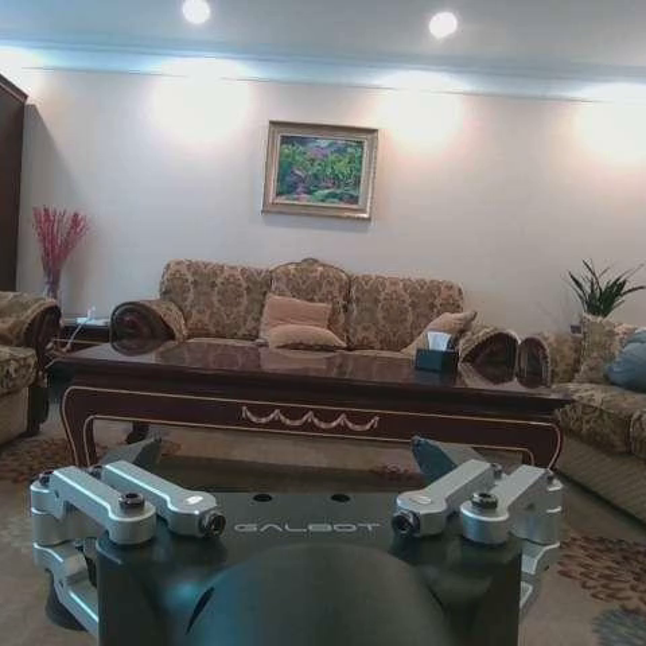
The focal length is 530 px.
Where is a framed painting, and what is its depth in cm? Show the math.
Position in the image: (322, 170)
Endpoints: (266, 166), (374, 174)
Apparent span = sqrt((374 - 266)^2 + (174 - 166)^2) = 108 px
Physical span: about 78.9 cm
Depth = focal length * physical span / apparent span = 530 * 78.9 / 108 = 387.2 cm
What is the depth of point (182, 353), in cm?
205.9
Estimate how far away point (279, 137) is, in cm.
382.1
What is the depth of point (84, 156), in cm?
389.0
